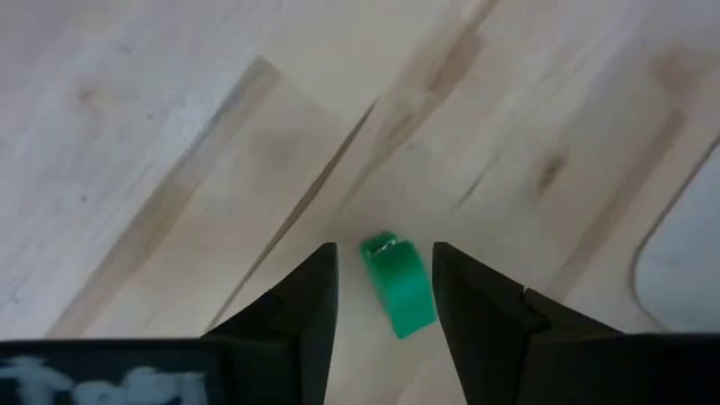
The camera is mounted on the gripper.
What is the depth value of the small green stapler remover located at (396, 286)? 13.0 centimetres
Which object lies further away from the lens, the spot at (515, 92) or the spot at (702, 236)? the spot at (702, 236)
Camera-to-spot at (602, 84) range? 16.8 centimetres
